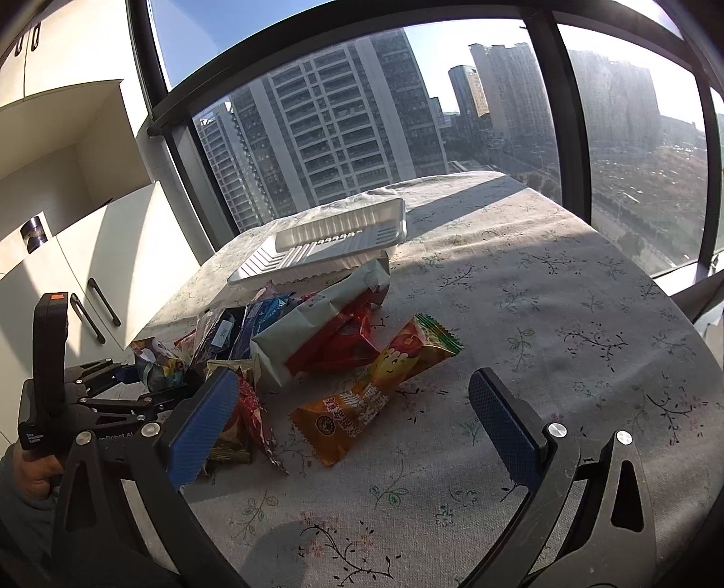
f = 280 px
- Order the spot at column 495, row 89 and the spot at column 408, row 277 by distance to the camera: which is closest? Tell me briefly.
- Looks like the spot at column 408, row 277.
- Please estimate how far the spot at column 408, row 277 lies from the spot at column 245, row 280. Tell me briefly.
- Around 257 mm, point to point.
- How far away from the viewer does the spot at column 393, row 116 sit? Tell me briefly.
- Approximately 641 mm.
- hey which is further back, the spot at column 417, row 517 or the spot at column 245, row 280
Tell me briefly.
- I think the spot at column 245, row 280.
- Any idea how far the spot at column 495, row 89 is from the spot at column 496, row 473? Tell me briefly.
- About 818 mm apart.
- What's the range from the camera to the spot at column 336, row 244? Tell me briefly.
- Somewhere near 485 mm.
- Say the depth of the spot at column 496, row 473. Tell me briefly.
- Roughly 126 mm.
